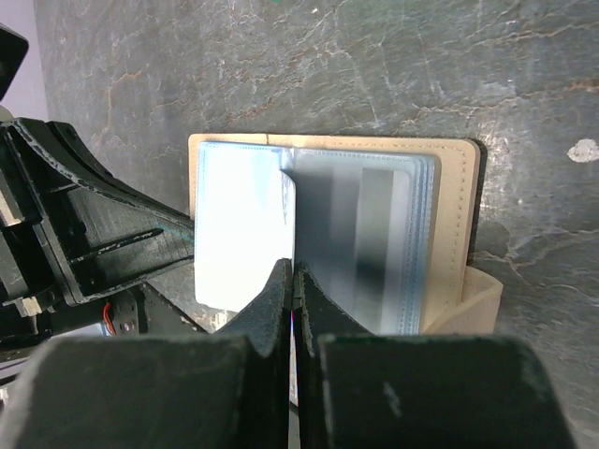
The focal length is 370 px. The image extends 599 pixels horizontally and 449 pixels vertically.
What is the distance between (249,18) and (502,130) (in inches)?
5.32

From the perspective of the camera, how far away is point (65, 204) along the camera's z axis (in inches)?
7.70

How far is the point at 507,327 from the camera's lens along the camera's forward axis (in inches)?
4.58

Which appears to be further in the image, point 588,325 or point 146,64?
point 146,64

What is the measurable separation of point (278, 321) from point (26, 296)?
15.9 centimetres

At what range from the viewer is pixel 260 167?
182 mm

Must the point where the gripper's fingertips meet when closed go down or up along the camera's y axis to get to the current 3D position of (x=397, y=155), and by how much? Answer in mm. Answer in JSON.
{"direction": "up", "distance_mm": 42}

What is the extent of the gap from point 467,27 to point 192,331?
261mm

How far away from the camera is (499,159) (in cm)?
11.0

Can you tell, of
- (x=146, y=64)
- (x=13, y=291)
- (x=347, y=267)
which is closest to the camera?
(x=347, y=267)

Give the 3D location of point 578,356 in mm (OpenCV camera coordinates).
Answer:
(80, 37, 104)

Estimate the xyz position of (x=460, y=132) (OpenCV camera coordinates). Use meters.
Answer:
(0.052, -0.030, 0.118)

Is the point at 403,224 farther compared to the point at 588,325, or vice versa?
the point at 403,224

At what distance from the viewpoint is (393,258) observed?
0.450ft

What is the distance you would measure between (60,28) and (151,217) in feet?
1.182

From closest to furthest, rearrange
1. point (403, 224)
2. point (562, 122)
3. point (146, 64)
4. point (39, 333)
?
point (562, 122), point (403, 224), point (146, 64), point (39, 333)

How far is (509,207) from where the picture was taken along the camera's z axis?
11.1 centimetres

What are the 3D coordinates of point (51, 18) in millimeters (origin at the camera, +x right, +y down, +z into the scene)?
(-296, -249, 435)

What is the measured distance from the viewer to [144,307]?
0.348 m

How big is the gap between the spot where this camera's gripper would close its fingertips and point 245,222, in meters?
0.053

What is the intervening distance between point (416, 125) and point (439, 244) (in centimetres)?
4.2

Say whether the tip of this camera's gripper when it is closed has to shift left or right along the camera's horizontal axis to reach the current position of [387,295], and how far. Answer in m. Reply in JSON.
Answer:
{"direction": "right", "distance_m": 0.037}

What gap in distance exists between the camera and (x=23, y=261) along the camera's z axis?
7.17 inches

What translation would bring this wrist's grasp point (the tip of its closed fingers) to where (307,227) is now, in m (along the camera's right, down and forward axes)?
(0.006, -0.017, 0.017)

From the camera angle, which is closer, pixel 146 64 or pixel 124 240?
pixel 124 240

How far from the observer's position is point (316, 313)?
9.1cm

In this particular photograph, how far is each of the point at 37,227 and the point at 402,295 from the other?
0.598ft
